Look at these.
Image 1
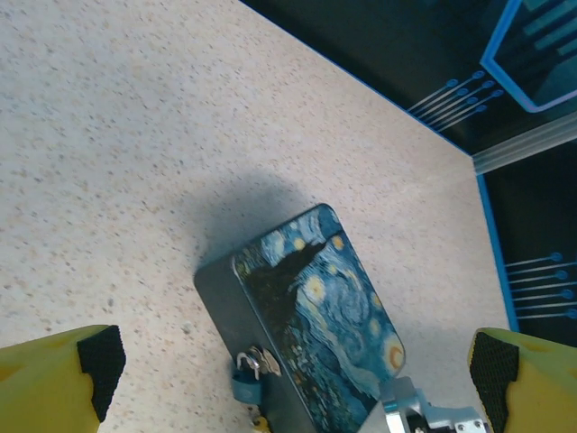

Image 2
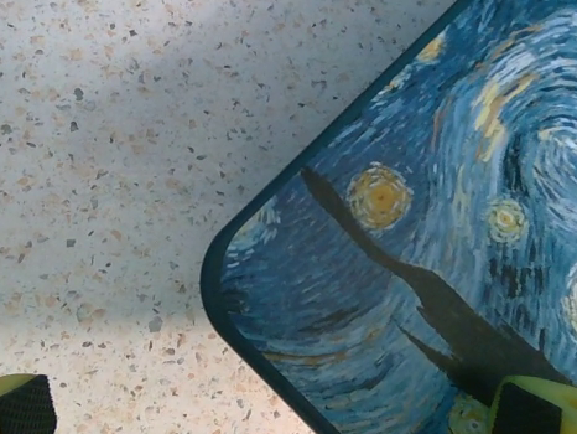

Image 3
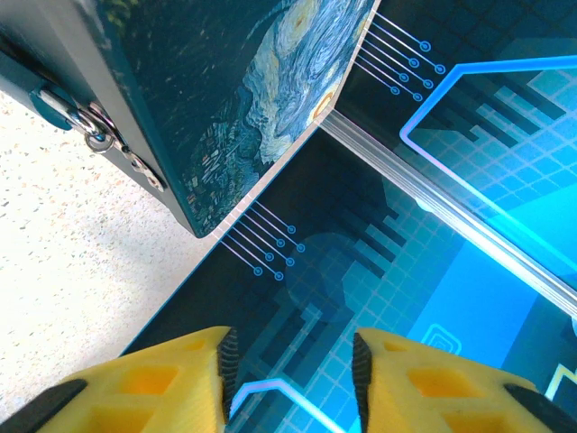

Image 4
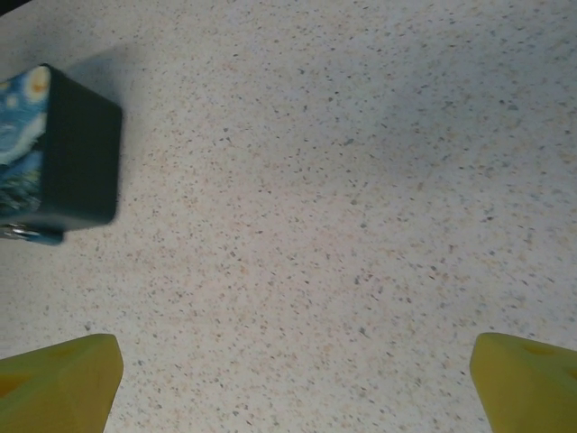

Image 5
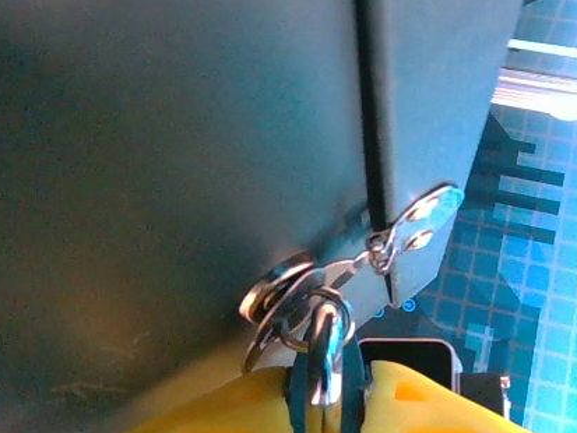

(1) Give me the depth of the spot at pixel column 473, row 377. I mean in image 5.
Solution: 21.0 cm
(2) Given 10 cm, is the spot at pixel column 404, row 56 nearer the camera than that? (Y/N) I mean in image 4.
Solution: N
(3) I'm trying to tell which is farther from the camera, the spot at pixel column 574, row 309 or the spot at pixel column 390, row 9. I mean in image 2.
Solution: The spot at pixel column 390, row 9
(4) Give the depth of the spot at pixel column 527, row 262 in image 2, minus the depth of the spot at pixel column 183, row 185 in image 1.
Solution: -22.9 cm
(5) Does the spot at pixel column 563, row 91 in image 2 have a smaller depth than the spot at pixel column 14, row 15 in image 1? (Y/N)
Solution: Y
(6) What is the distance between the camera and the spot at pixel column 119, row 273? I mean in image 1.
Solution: 27.3 cm
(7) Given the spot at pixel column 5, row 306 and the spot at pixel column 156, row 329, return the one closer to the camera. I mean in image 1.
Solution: The spot at pixel column 5, row 306
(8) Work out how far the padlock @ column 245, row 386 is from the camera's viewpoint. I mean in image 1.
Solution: 28.4 cm
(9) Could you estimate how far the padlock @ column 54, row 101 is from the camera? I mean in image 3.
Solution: 10.6 cm
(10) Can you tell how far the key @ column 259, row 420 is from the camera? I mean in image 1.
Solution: 30.1 cm
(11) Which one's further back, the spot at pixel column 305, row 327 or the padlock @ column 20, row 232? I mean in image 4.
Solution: The padlock @ column 20, row 232
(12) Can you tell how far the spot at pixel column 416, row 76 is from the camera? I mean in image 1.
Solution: 62.0 cm
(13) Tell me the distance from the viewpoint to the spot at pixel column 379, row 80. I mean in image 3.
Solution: 63.8 cm
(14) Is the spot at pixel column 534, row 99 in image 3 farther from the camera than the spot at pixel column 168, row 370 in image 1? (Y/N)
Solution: Y
